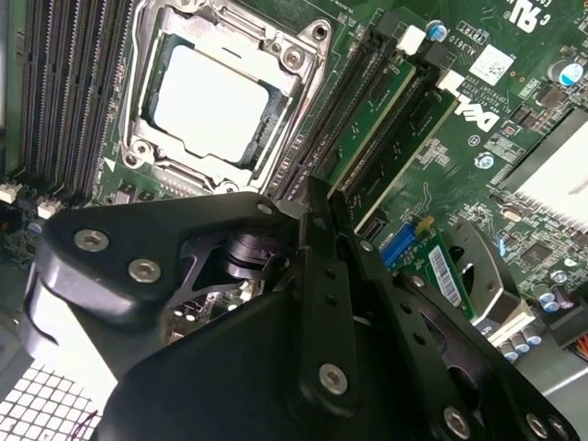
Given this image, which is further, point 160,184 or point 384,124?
point 160,184

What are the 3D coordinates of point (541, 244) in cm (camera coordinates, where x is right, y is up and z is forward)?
(13.1, -1.4, 18.9)

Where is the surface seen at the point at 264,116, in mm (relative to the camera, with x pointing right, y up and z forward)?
(-12, 44, 159)

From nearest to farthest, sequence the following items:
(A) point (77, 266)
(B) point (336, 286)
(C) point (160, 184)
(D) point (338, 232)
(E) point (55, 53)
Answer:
1. (A) point (77, 266)
2. (B) point (336, 286)
3. (D) point (338, 232)
4. (E) point (55, 53)
5. (C) point (160, 184)

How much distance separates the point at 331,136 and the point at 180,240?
0.330ft

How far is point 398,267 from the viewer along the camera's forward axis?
0.183 metres

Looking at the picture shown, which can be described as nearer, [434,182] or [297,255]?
[297,255]

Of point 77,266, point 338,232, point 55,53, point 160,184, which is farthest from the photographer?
point 160,184

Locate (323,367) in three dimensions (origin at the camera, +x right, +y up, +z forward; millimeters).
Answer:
(6, -27, 66)

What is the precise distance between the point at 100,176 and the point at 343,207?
130 mm

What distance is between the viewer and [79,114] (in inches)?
6.67

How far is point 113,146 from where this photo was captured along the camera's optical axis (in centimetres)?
18.0

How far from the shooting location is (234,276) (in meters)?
0.109

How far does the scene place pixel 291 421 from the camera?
60 millimetres

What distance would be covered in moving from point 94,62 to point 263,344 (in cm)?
14.8

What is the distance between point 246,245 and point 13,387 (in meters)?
0.173

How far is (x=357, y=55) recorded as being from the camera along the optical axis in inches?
5.76

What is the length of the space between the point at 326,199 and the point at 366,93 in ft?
0.160

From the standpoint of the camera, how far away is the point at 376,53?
14.5cm

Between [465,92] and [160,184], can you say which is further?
[160,184]

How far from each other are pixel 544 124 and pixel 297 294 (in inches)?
5.54

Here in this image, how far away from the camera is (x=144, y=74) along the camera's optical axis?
0.154m

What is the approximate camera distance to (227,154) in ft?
0.559
